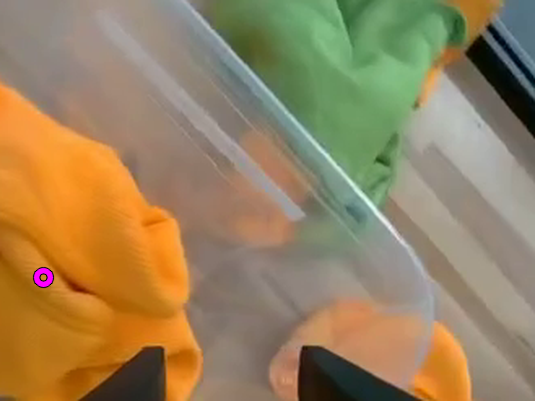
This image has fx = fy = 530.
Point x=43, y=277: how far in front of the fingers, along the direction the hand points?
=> 4.4in
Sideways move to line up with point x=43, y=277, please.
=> 2.9in left
